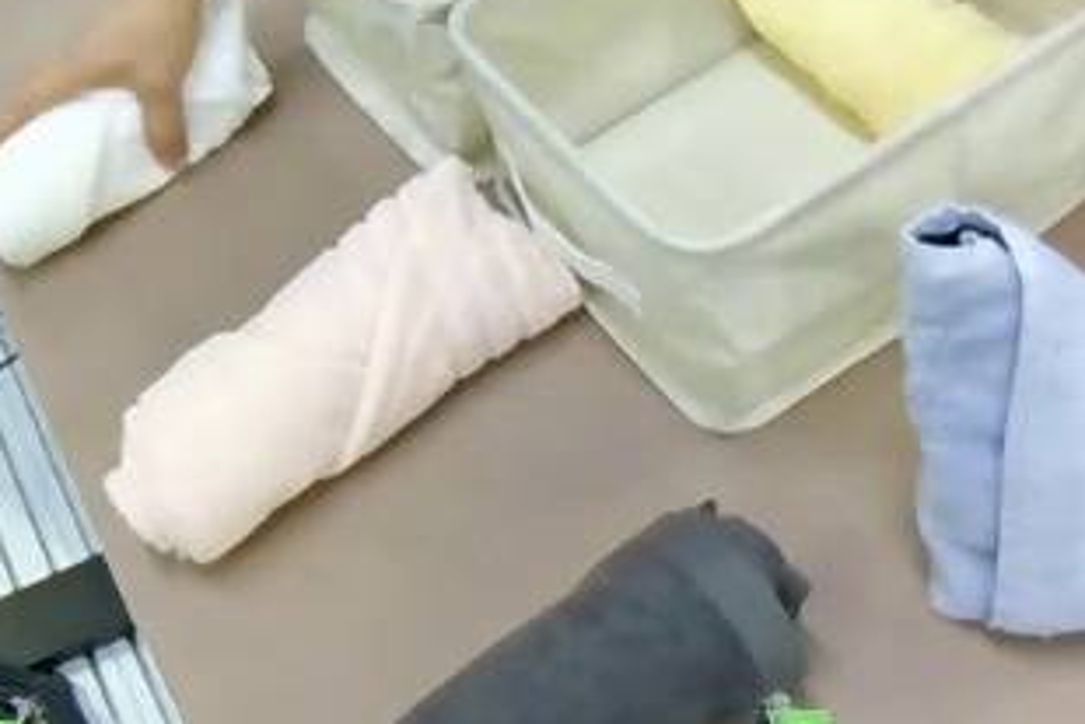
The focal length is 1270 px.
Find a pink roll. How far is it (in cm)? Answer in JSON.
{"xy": [435, 285], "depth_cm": 60.4}
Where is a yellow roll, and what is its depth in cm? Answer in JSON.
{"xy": [887, 43], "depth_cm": 60.0}
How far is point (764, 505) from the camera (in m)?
0.561
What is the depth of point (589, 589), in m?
0.490
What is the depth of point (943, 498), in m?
0.464
